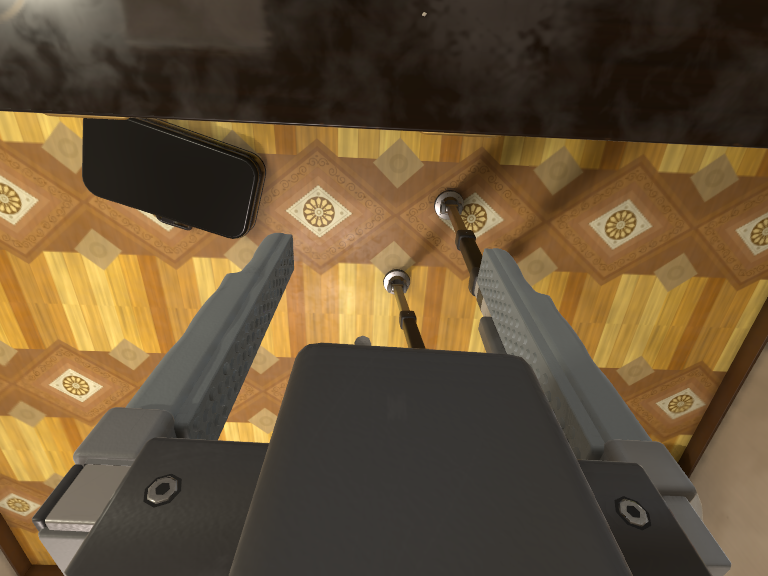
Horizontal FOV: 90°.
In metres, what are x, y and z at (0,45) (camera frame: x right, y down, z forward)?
(-0.334, -0.211, 0.337)

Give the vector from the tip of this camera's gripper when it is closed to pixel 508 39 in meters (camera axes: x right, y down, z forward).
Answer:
(0.107, -0.204, 0.169)

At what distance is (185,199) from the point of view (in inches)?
46.62

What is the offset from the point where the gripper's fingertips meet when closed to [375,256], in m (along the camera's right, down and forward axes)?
(-0.032, -0.099, 1.199)

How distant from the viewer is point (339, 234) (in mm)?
1331

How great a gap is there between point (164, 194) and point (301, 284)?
514 millimetres

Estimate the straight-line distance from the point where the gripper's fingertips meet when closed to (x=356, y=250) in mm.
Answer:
1199

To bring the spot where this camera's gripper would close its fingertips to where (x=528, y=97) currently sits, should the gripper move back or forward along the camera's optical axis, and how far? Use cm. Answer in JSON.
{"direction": "forward", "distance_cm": 19.0}

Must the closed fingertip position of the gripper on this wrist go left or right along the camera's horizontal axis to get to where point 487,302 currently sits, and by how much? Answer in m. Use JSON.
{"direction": "right", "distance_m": 0.039}

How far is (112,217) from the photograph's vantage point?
1.298m

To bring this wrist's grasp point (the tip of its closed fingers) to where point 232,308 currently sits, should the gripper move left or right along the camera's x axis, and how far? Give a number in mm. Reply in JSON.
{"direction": "left", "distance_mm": 45}

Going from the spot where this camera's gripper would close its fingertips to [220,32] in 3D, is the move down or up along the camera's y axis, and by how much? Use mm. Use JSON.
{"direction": "up", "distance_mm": 208}

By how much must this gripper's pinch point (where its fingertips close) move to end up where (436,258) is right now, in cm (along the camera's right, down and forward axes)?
(18.5, -9.2, 120.4)

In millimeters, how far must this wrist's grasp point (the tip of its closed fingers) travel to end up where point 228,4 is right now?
305

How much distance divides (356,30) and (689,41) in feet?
0.959

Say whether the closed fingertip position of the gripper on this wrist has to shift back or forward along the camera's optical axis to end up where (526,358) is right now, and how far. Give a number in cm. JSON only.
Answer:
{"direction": "back", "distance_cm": 5.5}

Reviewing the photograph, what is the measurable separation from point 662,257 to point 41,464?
279.7cm

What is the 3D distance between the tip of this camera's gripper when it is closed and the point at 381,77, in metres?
0.254

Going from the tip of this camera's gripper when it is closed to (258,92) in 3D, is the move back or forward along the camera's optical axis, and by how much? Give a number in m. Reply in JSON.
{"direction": "forward", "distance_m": 0.186}

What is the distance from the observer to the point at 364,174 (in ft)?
4.079
